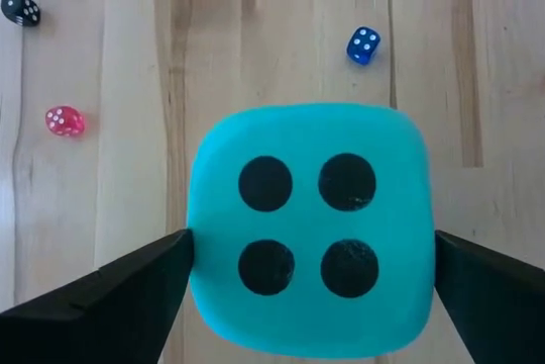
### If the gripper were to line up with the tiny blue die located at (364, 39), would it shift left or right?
Right

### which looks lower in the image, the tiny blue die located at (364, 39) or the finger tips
The finger tips

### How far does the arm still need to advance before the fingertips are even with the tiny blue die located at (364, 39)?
Approx. 9.0 cm

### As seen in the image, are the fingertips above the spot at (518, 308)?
Yes

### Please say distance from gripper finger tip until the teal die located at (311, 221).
Approx. 0.9 cm

